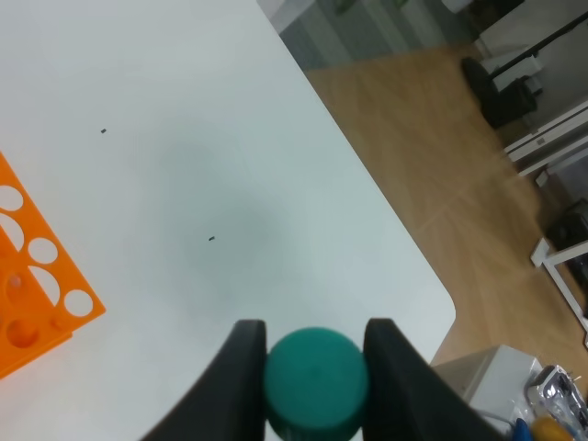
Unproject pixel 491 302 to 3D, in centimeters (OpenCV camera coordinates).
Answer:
(106.9, 43.6, 311.2)

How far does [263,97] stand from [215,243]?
22.9 centimetres

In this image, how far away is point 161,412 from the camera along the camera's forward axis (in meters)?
0.379

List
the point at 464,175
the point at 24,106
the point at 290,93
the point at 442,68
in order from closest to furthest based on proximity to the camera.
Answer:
the point at 24,106 < the point at 290,93 < the point at 464,175 < the point at 442,68

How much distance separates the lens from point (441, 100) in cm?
402.2

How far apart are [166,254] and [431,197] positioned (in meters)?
2.874

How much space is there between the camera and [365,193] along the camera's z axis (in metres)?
0.708

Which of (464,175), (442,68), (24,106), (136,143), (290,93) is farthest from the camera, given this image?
(442,68)

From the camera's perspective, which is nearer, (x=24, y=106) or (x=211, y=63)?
(x=24, y=106)

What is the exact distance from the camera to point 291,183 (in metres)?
0.606

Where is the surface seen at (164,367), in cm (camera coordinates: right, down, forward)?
(-9.5, 10.1, 39.6)

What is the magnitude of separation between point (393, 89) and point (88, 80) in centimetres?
321.6

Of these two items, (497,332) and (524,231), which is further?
(524,231)

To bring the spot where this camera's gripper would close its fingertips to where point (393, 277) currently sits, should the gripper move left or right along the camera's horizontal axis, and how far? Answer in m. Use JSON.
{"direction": "right", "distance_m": 0.109}

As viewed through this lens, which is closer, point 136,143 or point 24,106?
point 24,106

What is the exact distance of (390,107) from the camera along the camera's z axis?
334.5cm

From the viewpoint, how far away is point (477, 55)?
516.9cm

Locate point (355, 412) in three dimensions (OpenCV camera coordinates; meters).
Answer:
(0.010, 0.034, 0.102)

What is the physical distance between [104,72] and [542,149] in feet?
15.821

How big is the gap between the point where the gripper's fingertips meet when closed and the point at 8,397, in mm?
266

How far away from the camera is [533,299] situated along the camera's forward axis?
3541mm

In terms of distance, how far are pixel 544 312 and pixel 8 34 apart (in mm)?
3662

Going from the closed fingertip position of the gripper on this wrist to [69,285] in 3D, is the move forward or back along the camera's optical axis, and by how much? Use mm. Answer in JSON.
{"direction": "forward", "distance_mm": 186}

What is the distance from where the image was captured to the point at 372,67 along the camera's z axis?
343.5 cm

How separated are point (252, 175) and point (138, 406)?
0.869 feet

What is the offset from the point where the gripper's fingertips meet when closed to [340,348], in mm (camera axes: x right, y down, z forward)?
(5, -5, -13)

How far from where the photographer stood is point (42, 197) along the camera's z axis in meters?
0.390
